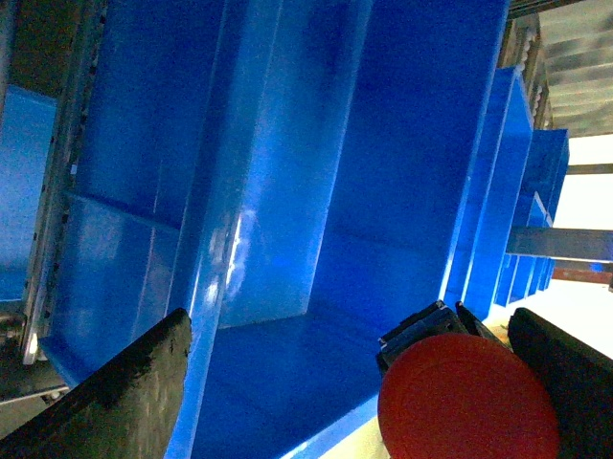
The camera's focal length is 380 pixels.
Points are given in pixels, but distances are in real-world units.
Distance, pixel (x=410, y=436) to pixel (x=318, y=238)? 39.3 centimetres
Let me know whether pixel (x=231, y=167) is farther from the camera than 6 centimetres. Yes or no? yes
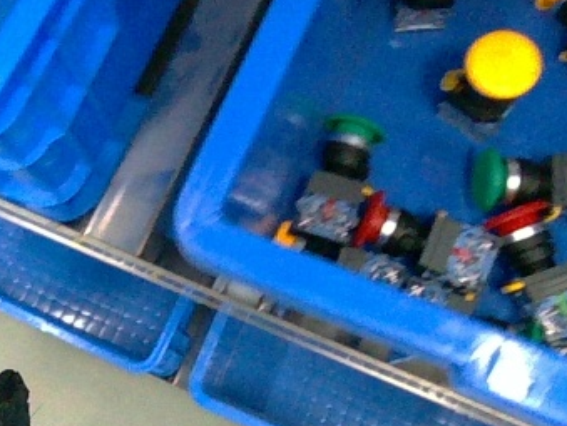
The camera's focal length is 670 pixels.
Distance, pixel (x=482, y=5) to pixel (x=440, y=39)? 3.8 centimetres
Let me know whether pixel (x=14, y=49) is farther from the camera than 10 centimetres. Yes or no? yes
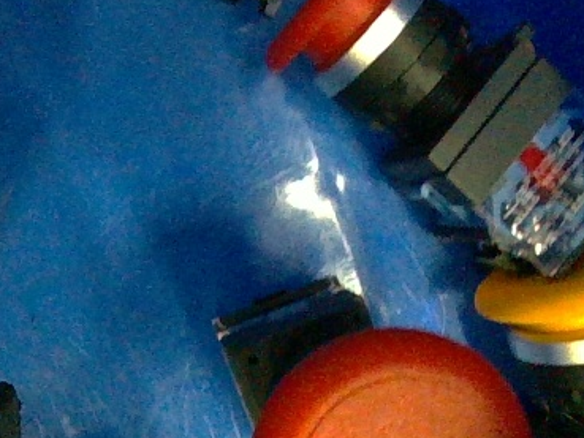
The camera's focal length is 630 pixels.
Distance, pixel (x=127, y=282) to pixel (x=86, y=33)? 5.9 centimetres
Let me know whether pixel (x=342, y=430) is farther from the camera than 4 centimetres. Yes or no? yes
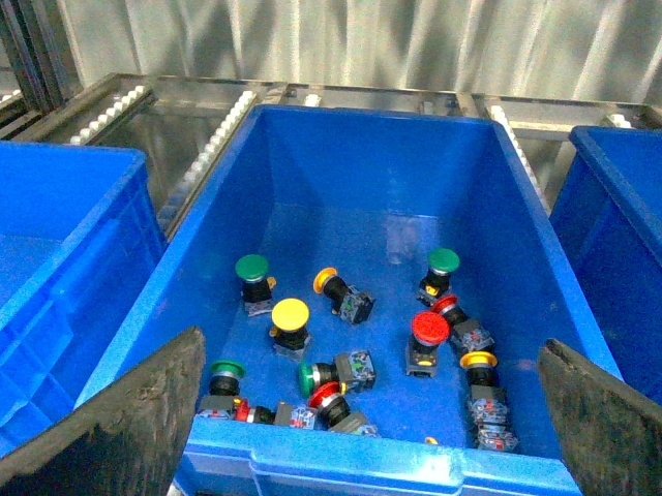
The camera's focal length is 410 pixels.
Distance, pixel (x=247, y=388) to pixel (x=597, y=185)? 46.5 centimetres
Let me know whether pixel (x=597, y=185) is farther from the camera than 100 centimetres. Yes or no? no
